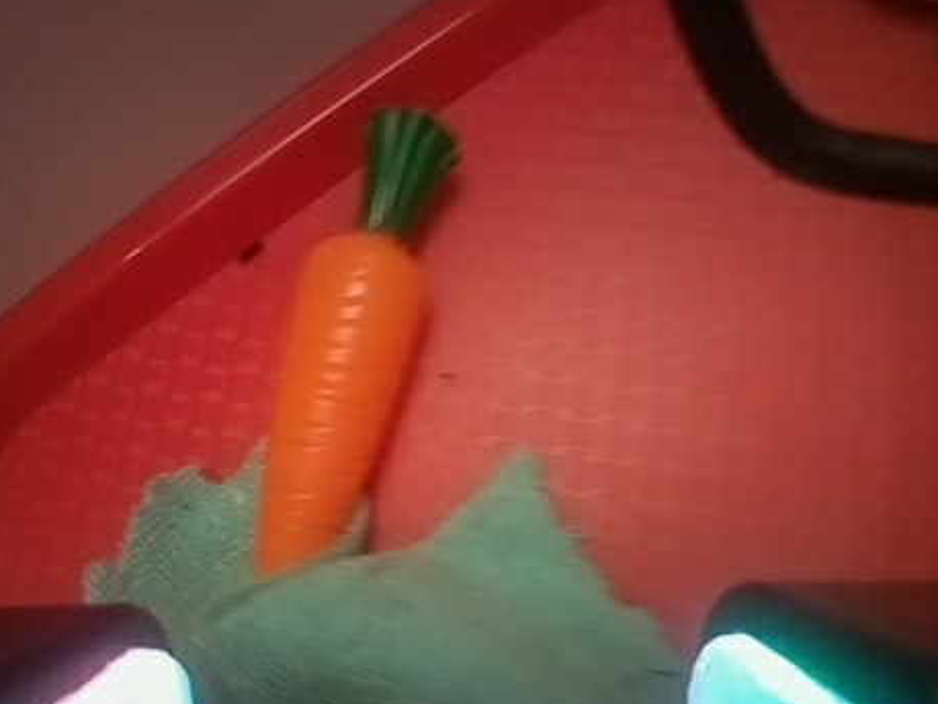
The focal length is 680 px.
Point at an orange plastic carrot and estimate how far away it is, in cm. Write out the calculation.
Position in the image: (340, 387)
Edge pixels: (288, 330), (414, 357)
Size in pixels = √((414 - 288)² + (357 - 330)²) = 129 px
Actual size ≈ 2.8 cm
Distance from the camera = focal length · actual size / size in pixels = 680 · 2.8 / 129 = 14.8 cm
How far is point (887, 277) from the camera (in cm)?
14.8
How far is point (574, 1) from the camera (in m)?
0.170
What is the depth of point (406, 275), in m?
0.145
